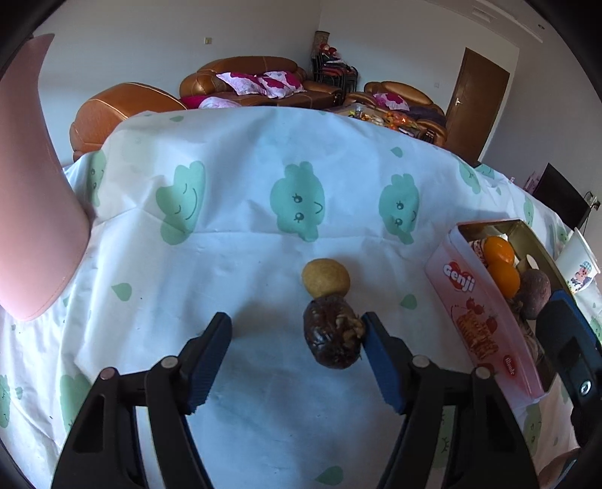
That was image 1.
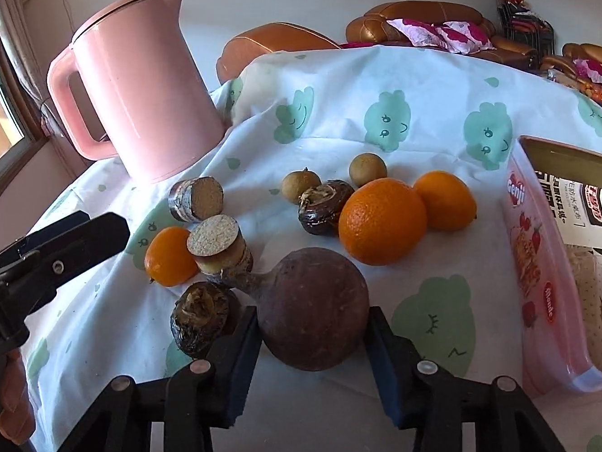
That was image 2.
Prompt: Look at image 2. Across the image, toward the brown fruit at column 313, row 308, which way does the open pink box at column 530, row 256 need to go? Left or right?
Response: Left.

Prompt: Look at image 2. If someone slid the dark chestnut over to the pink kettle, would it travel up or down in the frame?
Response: Up.

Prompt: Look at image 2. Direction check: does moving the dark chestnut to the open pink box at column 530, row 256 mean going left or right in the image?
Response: Right.

